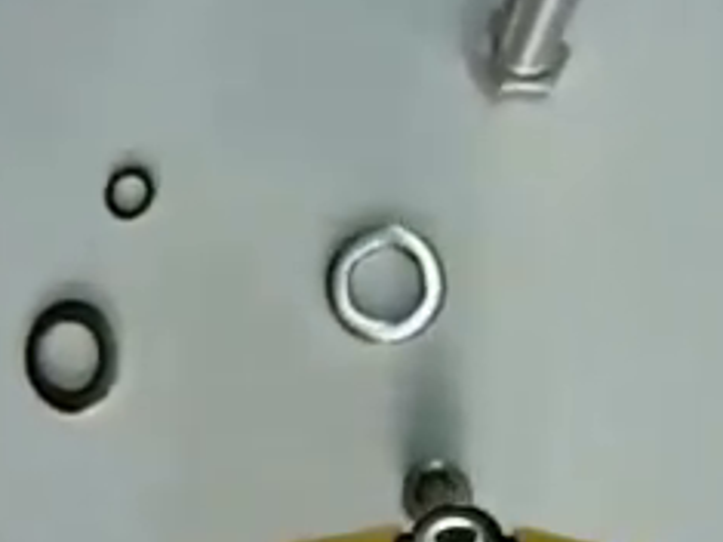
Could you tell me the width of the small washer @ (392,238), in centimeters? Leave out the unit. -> 3
